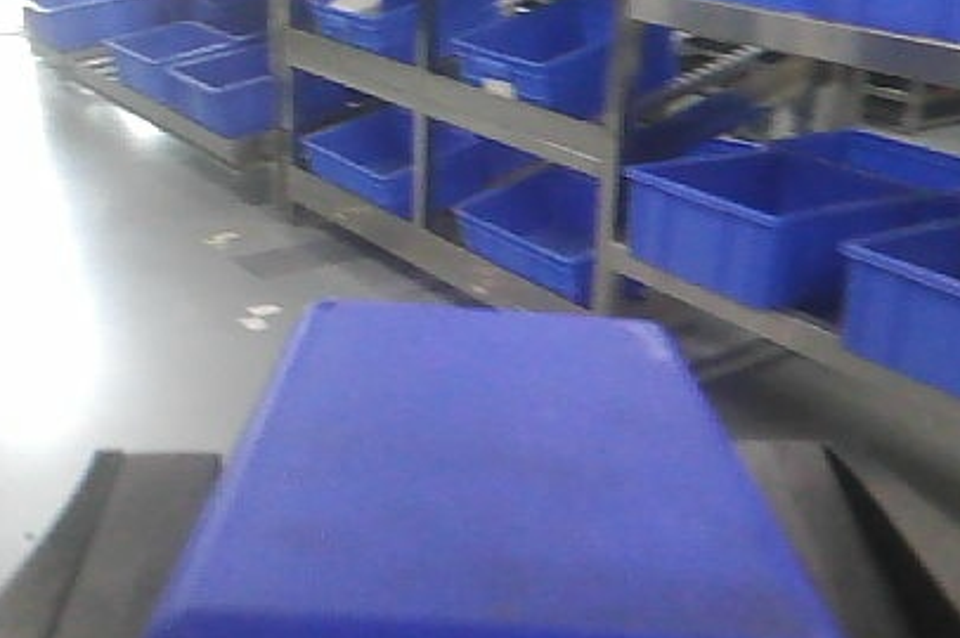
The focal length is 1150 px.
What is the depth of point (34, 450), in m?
2.180
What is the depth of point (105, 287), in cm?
292.0
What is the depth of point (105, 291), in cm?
288.9
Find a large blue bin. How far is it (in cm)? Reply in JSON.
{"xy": [490, 575], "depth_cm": 7.6}
